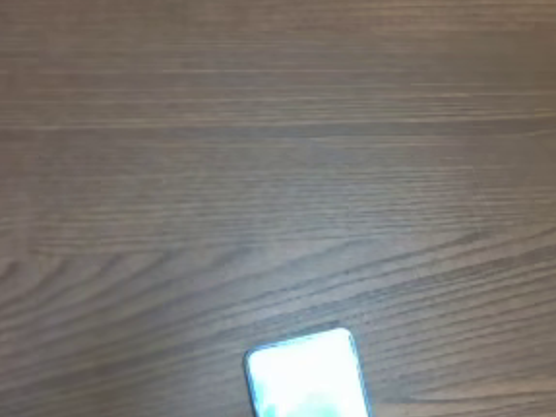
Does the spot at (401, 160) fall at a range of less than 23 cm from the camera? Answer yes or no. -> No
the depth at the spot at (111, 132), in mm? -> 477
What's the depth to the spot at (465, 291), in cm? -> 47.0
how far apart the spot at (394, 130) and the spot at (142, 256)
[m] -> 0.211
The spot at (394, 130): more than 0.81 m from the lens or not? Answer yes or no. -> No
